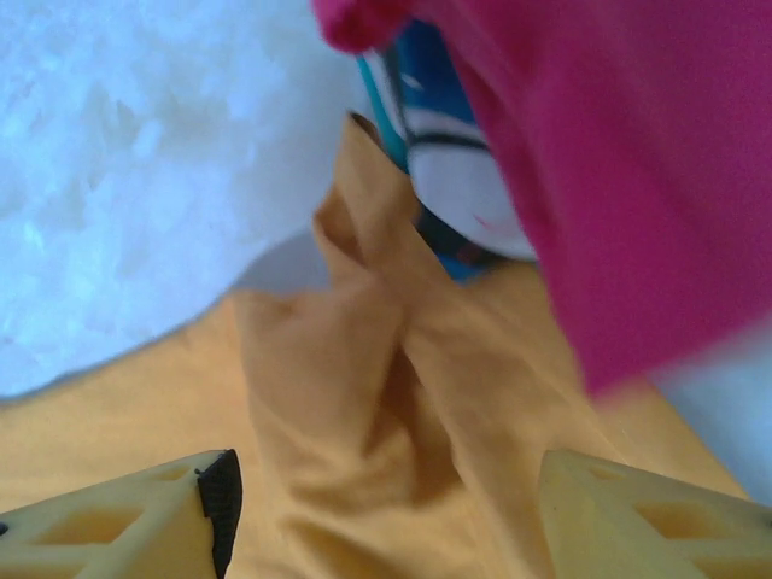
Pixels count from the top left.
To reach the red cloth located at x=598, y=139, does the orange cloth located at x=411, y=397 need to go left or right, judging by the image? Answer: Right.
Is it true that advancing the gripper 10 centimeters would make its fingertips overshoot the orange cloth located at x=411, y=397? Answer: Yes.
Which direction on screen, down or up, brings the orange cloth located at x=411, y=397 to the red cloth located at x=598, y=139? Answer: Up.
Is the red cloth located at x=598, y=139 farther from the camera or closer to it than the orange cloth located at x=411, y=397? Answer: Closer.
